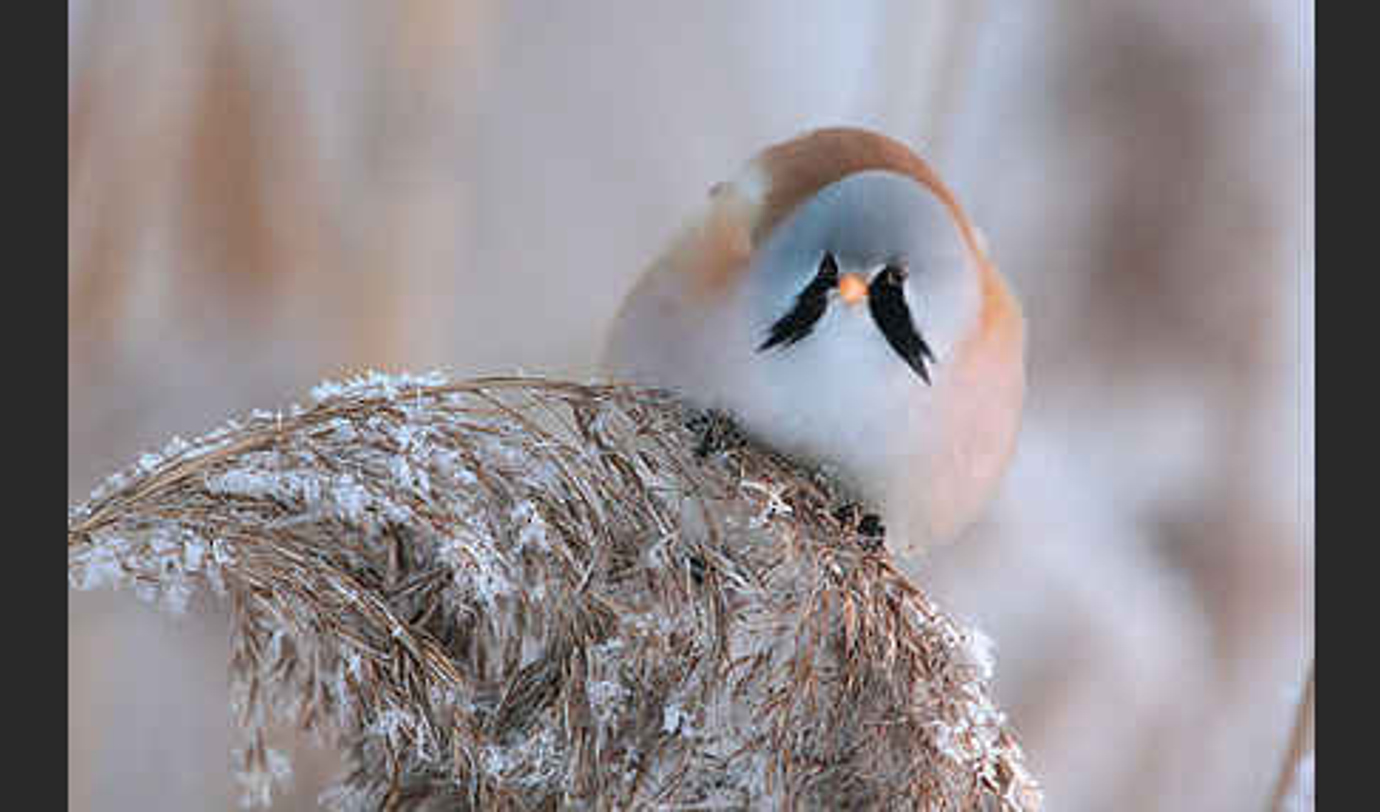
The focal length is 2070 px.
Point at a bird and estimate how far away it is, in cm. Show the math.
Position in the image: (841, 327)
Endpoints: (699, 214), (1006, 458)
Apparent span = √((1006 − 699)² + (458 − 214)²) = 392 px
Real span ≈ 5.8 cm
Depth = focal length × real span / apparent span = 2070 × 5.8 / 392 = 30.6 cm
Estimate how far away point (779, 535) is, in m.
0.276
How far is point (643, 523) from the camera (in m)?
0.268
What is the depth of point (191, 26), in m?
0.366
